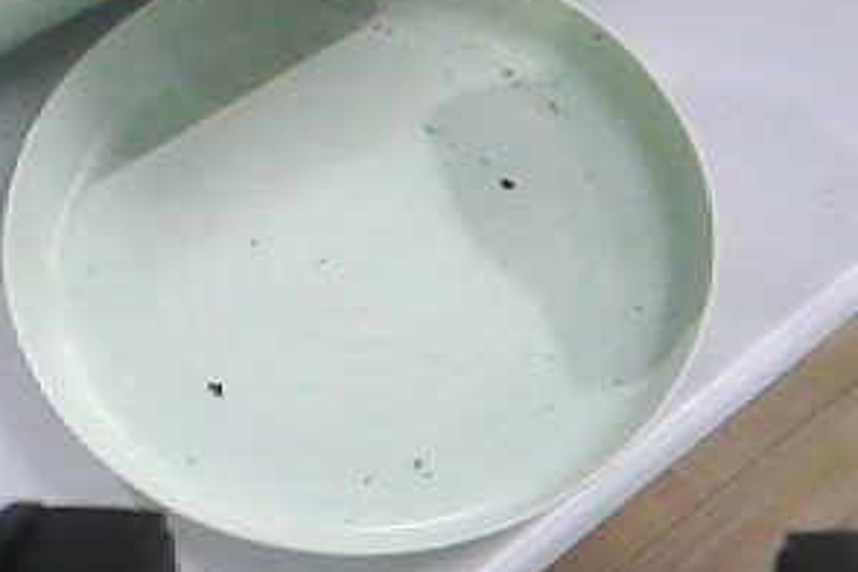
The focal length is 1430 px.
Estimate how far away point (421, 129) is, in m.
0.408
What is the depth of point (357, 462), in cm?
35.9
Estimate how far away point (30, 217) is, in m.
0.374
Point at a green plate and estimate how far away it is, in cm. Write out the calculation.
Location: (357, 264)
Edge pixels: (4, 245), (713, 261)
Span in the image = sqrt((713 - 4)**2 + (261 - 245)**2) = 709 px
Actual span ~ 18.4 cm
Distance from the camera = focal length * actual span / span in the image = 1430 * 18.4 / 709 = 37.1 cm
